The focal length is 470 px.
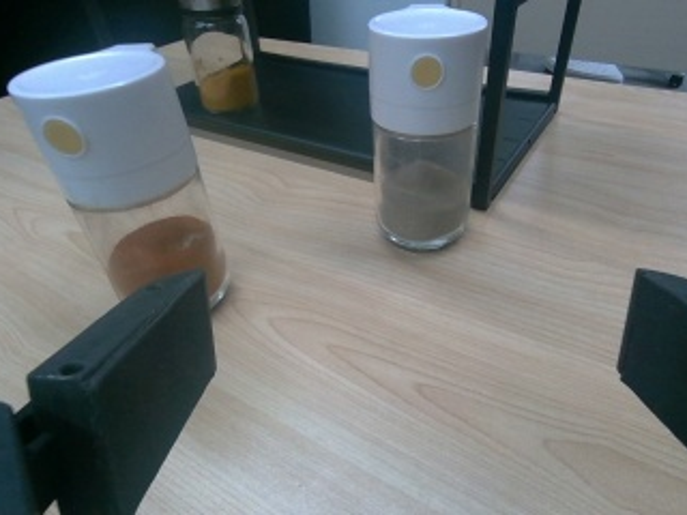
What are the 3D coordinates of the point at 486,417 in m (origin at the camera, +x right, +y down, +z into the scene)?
(0.065, 0.073, 0.207)

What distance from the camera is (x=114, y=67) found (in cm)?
19.4

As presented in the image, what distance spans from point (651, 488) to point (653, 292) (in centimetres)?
14.3

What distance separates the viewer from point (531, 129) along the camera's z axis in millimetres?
410

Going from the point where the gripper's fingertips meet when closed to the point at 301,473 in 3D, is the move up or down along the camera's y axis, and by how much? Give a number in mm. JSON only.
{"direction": "down", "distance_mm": 82}

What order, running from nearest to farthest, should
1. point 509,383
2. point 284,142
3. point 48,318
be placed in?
1. point 509,383
2. point 48,318
3. point 284,142

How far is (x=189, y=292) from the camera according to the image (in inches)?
3.41

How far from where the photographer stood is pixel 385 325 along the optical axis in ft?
0.841

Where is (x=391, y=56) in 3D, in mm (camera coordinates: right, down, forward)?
(24, -98, 226)

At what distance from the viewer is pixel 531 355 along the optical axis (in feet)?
0.759

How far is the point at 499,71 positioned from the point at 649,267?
151 mm

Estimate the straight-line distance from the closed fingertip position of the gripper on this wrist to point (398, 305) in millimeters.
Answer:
157

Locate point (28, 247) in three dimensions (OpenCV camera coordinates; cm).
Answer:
(-22.0, -0.7, 34.1)

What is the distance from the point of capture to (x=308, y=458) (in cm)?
20.1

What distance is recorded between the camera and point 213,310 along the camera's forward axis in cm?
27.3

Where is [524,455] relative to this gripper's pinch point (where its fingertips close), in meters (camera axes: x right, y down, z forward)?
(0.060, 0.075, 0.080)

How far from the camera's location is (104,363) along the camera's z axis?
6.5cm

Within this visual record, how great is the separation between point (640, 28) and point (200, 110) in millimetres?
1442

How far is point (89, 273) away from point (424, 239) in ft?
0.713

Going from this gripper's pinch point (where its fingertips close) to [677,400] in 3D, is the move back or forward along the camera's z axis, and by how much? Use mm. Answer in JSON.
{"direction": "back", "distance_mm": 33}

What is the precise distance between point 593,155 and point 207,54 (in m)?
0.361

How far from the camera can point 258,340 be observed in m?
0.255

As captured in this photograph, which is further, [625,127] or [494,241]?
[625,127]

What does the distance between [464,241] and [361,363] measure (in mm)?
120

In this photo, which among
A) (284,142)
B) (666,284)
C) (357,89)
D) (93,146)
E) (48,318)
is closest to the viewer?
(666,284)

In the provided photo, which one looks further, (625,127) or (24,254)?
(625,127)
